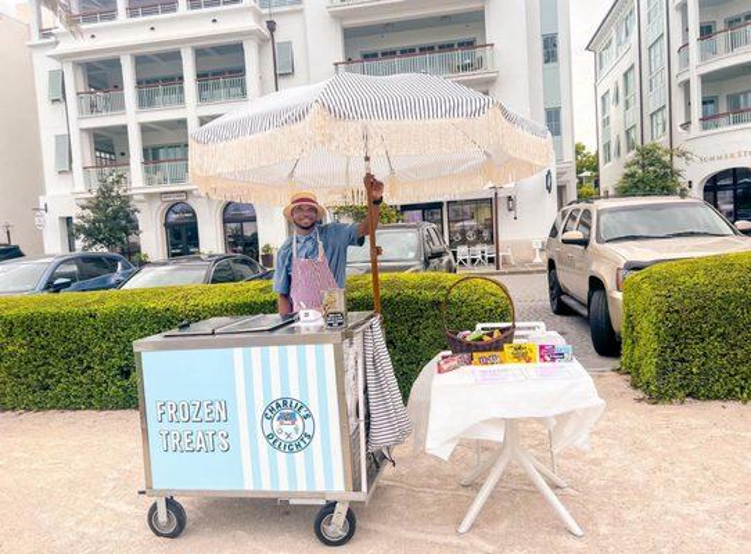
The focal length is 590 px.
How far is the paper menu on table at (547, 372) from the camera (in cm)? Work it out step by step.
Opposite edges: (527, 372), (573, 370)
Actual size ~ 24.2 cm
Size in the image = sqrt((573 - 527)**2 + (372 - 370)**2) = 46 px
Distance = focal length * actual size / size in the image = 590 * 24.2 / 46 = 310.4 cm
